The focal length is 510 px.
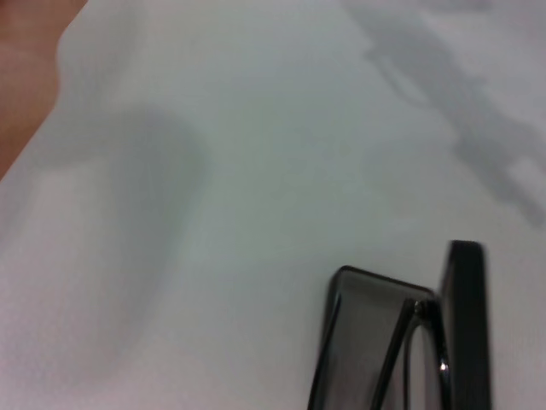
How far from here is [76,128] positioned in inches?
12.66

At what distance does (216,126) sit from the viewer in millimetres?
349

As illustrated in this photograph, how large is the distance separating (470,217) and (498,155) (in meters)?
0.07

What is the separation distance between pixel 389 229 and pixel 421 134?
0.09m

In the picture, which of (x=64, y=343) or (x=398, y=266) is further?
(x=398, y=266)

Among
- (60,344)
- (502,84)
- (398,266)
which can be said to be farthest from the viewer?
(502,84)

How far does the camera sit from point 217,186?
329mm

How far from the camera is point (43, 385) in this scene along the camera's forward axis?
257 millimetres

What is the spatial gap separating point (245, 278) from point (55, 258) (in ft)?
0.35

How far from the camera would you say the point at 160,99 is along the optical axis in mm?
347

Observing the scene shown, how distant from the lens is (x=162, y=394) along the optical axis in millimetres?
269

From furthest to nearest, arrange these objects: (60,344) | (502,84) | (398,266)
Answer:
(502,84), (398,266), (60,344)

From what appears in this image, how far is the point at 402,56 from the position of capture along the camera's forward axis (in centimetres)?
41.9

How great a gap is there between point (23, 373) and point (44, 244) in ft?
0.22

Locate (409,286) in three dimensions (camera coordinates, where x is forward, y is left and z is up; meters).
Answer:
(0.325, -0.082, -0.050)

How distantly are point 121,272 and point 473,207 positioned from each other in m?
0.24

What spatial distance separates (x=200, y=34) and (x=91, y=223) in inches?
6.53

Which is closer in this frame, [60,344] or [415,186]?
[60,344]

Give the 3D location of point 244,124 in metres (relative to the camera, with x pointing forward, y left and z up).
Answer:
(0.355, 0.024, 0.057)

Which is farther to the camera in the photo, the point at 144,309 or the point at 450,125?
the point at 450,125

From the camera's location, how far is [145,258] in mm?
298

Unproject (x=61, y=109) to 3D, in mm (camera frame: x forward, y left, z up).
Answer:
(325, 135, 60)

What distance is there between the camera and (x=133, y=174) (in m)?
0.32
